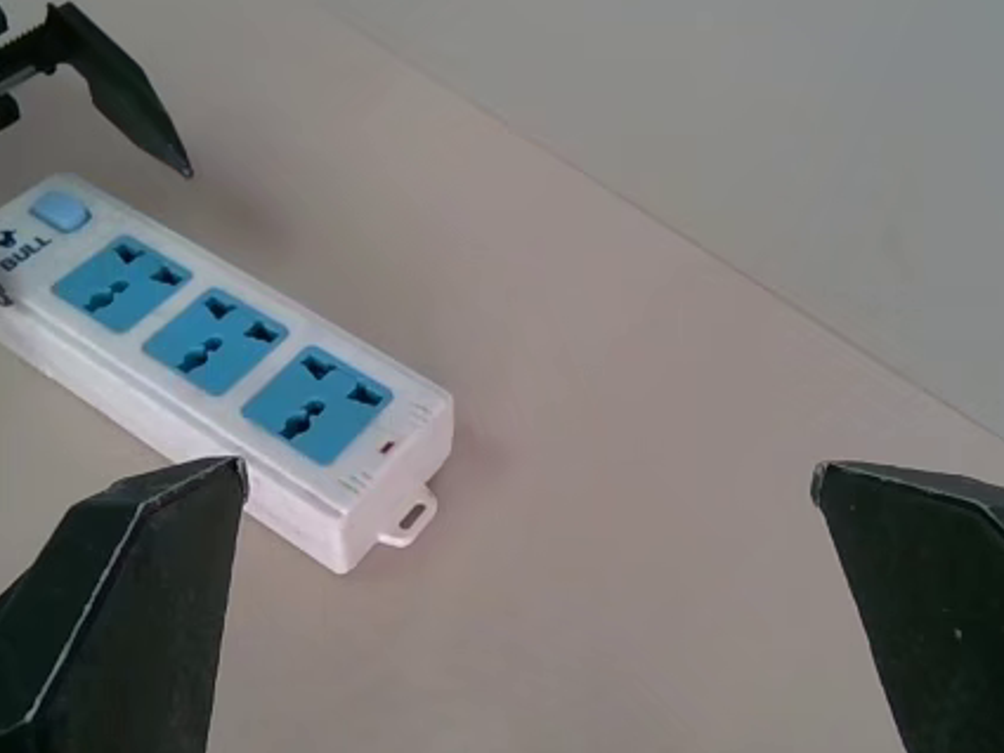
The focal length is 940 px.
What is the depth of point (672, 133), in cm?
43.7
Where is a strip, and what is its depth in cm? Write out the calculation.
Position in the image: (199, 343)
Edges: (155, 450), (259, 281)
Apparent size = √((259 - 155)² + (450 - 281)²) = 198 px
True size ≈ 6.3 cm
Depth = focal length × true size / apparent size = 940 × 6.3 / 198 = 29.9 cm
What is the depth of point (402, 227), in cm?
38.0
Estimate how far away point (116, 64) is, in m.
0.322
